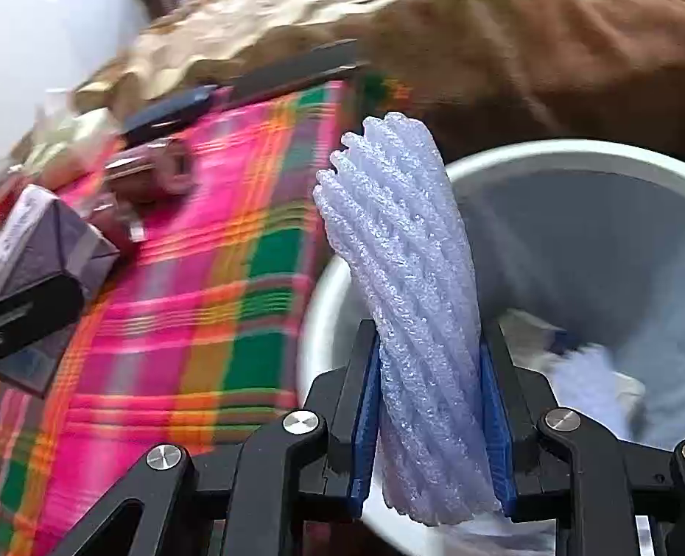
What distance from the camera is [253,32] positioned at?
2.754 ft

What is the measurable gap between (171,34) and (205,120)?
0.87 meters

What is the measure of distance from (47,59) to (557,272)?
6.956 feet

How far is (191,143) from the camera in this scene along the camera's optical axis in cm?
43.6

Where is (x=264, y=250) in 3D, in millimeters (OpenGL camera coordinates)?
(-49, 17, -283)

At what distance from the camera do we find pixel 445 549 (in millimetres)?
132

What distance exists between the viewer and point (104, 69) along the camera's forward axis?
1000 mm

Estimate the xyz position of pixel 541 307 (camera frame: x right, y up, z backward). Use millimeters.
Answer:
(141, -24, -304)

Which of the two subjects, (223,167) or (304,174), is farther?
(223,167)

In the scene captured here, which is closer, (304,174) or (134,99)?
(304,174)

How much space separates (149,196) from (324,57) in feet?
0.79

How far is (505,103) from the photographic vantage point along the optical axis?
543mm

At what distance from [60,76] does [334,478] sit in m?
2.18

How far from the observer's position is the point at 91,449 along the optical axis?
0.23m

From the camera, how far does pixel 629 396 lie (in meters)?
0.23

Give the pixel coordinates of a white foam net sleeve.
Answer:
(412,324)

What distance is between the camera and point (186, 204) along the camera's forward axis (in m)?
0.36

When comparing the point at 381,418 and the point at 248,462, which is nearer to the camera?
the point at 248,462
